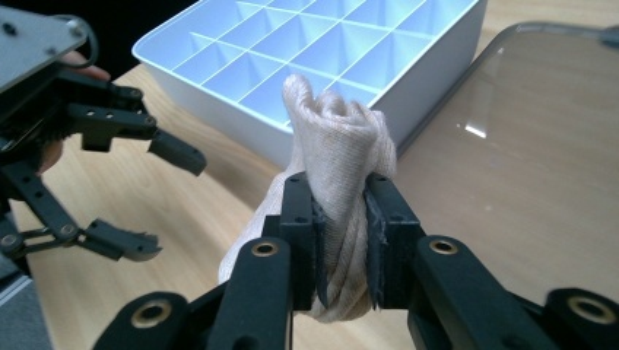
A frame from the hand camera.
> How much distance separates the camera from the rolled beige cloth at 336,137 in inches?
3.2
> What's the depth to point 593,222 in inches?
7.9
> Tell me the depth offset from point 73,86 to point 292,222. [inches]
-4.8
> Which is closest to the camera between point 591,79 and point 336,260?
point 336,260
